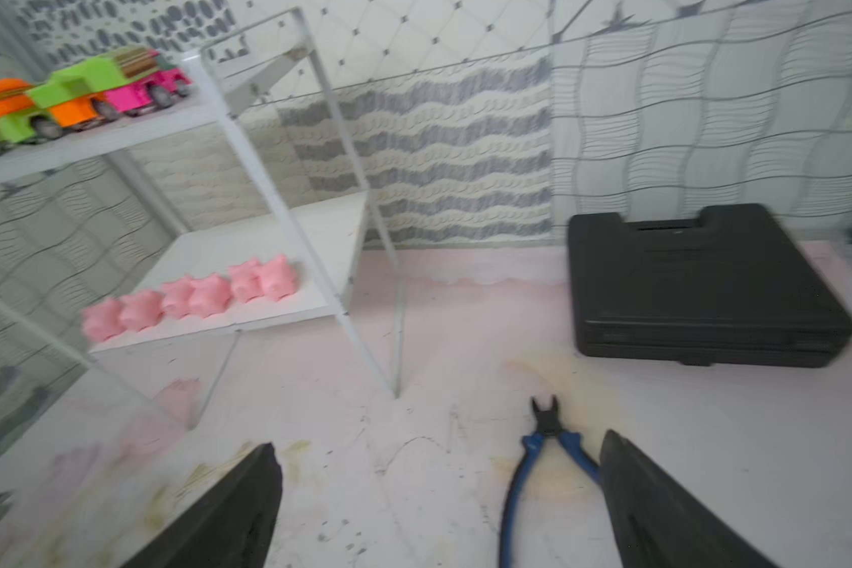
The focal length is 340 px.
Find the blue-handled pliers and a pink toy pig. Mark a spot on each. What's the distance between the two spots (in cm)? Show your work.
Blue-handled pliers: at (548, 416), depth ≈ 34.4 cm
Pink toy pig: at (101, 316), depth ≈ 34.6 cm
Difference across the image ≈ 46.7 cm
Depth difference = 34.6 − 34.4 = 0.2 cm
Straight-line distance = √(difference across the image² + depth difference²) = √(46.7² + 0.2²) = 46.7 cm
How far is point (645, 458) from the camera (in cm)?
8.2
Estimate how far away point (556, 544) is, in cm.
28.5
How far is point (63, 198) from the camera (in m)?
0.602
